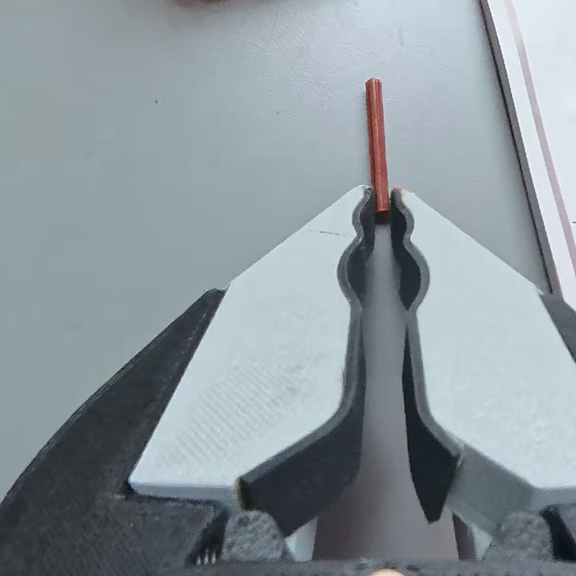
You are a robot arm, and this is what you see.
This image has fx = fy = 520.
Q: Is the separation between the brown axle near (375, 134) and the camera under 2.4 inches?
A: No.
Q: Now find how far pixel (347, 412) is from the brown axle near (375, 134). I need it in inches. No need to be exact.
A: 4 inches.
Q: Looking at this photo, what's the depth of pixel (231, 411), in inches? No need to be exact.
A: 3 inches.
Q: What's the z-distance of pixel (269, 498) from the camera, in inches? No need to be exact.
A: 3 inches.
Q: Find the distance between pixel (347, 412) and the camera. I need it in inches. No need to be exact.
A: 3 inches.
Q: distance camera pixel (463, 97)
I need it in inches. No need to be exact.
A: 6 inches.
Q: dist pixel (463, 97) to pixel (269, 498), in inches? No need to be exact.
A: 5 inches.
